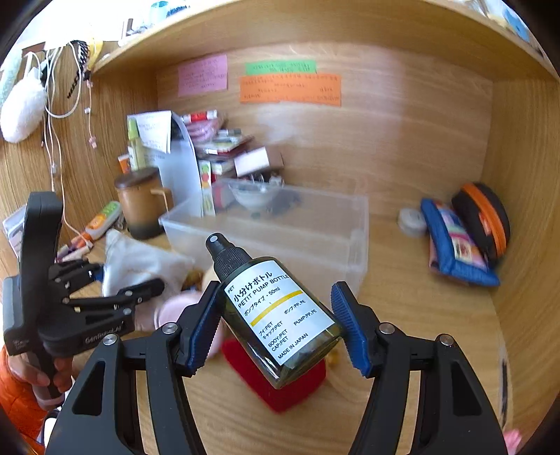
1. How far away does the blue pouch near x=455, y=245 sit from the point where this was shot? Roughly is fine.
The depth is 22 cm.
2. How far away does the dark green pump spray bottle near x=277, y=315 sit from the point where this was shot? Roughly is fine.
The depth is 8 cm.
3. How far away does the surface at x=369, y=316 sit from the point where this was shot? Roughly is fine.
The depth is 8 cm.
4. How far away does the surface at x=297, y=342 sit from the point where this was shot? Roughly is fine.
The depth is 7 cm.
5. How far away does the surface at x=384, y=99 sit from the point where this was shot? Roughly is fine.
The depth is 30 cm.
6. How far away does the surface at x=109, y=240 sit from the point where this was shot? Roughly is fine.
The depth is 17 cm.
